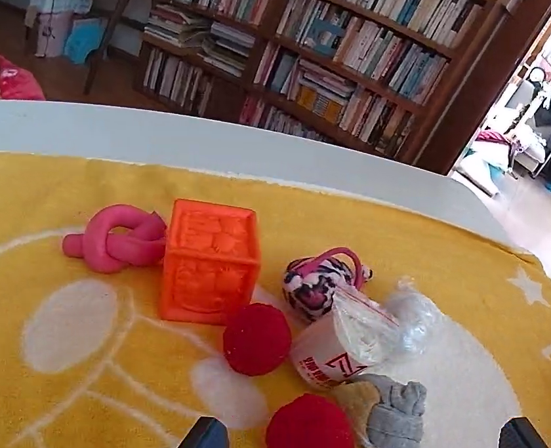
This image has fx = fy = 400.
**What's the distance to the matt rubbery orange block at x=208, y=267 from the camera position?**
Around 219 millimeters.

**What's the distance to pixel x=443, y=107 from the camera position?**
Around 1448 millimeters.

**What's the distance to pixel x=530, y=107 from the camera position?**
Around 3340 millimeters.

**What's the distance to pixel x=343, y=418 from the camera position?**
Around 168 millimeters.

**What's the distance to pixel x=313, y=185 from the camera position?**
Around 401 millimeters.

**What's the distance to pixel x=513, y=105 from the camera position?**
Around 3586 millimeters.

